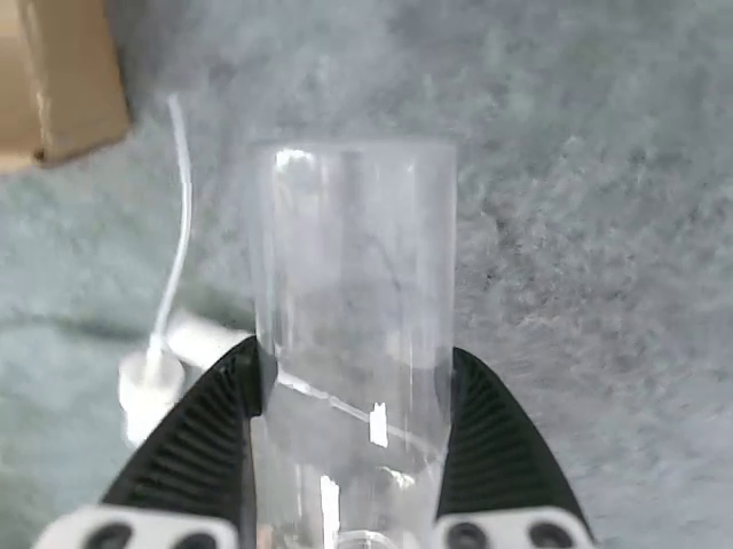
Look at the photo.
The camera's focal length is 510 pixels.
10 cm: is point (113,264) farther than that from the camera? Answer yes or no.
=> Yes.
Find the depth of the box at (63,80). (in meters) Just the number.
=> 0.141
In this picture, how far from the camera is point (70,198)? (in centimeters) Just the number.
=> 20.0
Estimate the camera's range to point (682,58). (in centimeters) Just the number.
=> 17.9
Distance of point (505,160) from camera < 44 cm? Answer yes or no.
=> Yes.
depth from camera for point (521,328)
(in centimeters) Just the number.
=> 20.9
